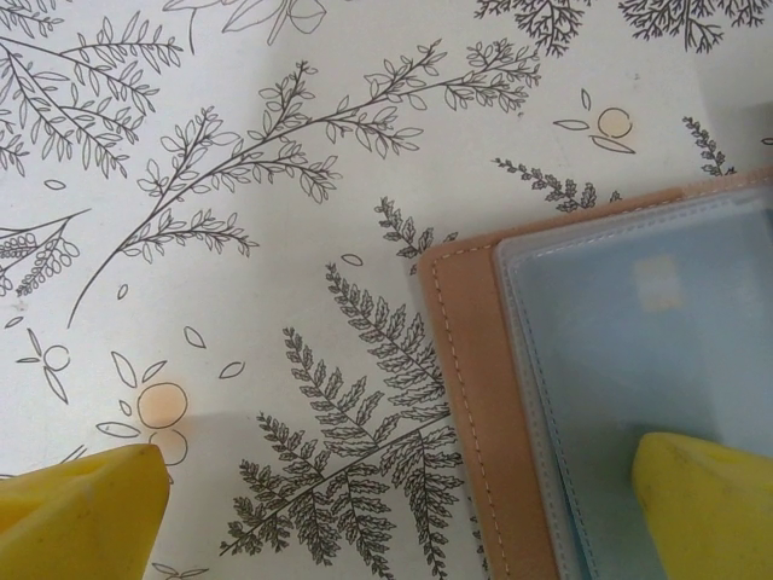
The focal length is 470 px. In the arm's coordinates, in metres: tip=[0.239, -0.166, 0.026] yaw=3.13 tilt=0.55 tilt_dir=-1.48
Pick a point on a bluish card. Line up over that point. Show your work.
Bluish card: pixel (658, 363)
Where the gripper would land: (403, 447)
Error right in the picture ≈ 0.053 m
Error up in the picture ≈ 0.020 m
Picture right, in the arm's axes = (cos(yaw), sin(yaw)) = (cos(3.13), sin(3.13)) = (-1.000, 0.012)
Picture up, in the arm's axes = (-sin(yaw), cos(yaw)) = (-0.012, -1.000)
Move = error right × picture right + error up × picture up = 0.053 × (-1.000, 0.012) + 0.020 × (-0.012, -1.000) = (-0.053, -0.019) m
New position = tip + move = (0.239, -0.166) + (-0.053, -0.019) = (0.186, -0.185) m
Length of the move = √((-0.053)² + (-0.019)²) = 0.056 m
Lined up before the move (within 0.02 m)? 0.056 ≥ 0.02, so no
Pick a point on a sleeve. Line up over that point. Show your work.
Sleeve: pixel (580, 314)
Where the gripper would land: (403, 447)
Error right in the picture ≈ 0.038 m
Error up in the picture ≈ 0.029 m
Picture right, in the arm's axes = (cos(yaw), sin(yaw)) = (cos(3.13), sin(3.13)) = (-1.000, 0.012)
Picture up, in the arm's axes = (-sin(yaw), cos(yaw)) = (-0.012, -1.000)
Move = error right × picture right + error up × picture up = 0.038 × (-1.000, 0.012) + 0.029 × (-0.012, -1.000) = (-0.038, -0.029) m
New position = tip + move = (0.239, -0.166) + (-0.038, -0.029) = (0.201, -0.195) m
Length of the move = √((-0.038)² + (-0.029)²) = 0.048 m
Lined up before the move (within 0.02 m)? 0.048 ≥ 0.02, so no
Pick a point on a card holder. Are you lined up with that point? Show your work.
Card holder: pixel (464, 400)
Where the gripper would land: (403, 447)
Error right in the picture ≈ 0.014 m
Error up in the picture ≈ 0.011 m
Picture right, in the arm's axes = (cos(yaw), sin(yaw)) = (cos(3.13), sin(3.13)) = (-1.000, 0.012)
Picture up, in the arm's axes = (-sin(yaw), cos(yaw)) = (-0.012, -1.000)
Move = error right × picture right + error up × picture up = 0.014 × (-1.000, 0.012) + 0.011 × (-0.012, -1.000) = (-0.014, -0.011) m
New position = tip + move = (0.239, -0.166) + (-0.014, -0.011) = (0.225, -0.177) m
Length of the move = √((-0.014)² + (-0.011)²) = 0.018 m
Lined up (within 0.02 m)? 0.018 < 0.02, so yes
